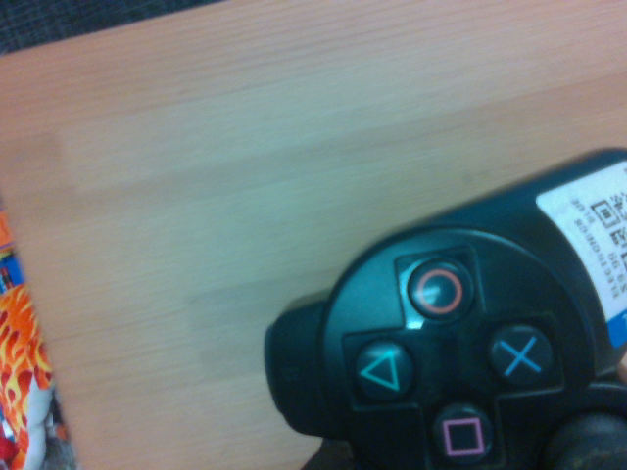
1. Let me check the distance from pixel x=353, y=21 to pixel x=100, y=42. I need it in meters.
0.106 meters
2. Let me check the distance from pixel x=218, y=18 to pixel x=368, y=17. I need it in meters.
0.062 meters
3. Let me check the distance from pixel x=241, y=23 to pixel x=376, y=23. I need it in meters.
0.055 meters
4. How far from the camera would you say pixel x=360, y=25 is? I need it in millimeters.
242 millimeters
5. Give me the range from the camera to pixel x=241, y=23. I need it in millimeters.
246 millimeters
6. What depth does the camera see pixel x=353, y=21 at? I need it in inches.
9.6 inches
